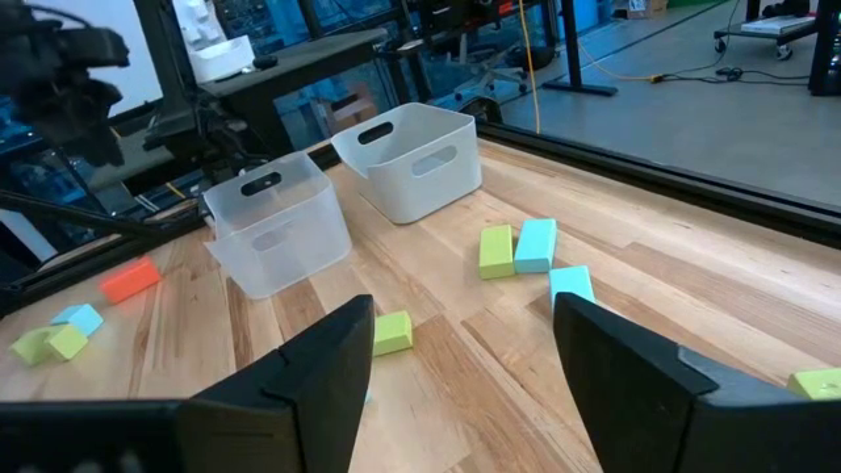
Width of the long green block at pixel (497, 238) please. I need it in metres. 0.029
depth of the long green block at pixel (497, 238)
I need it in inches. 15.6
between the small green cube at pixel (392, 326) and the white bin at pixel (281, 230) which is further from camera white bin
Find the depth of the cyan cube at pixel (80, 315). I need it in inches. 19.2
